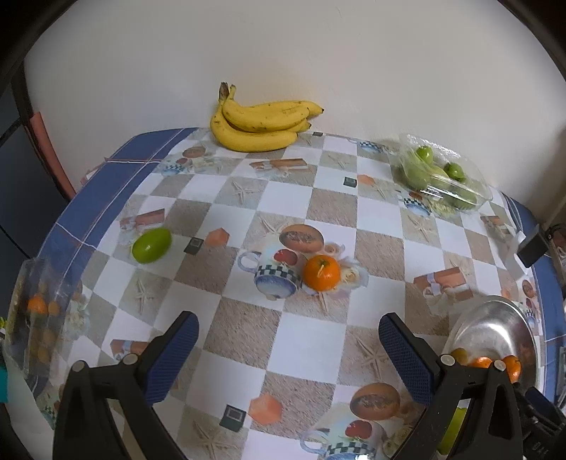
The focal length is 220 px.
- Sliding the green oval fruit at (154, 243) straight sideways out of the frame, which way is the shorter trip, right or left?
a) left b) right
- a)
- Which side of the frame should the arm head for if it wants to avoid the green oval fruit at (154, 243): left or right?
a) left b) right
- b)
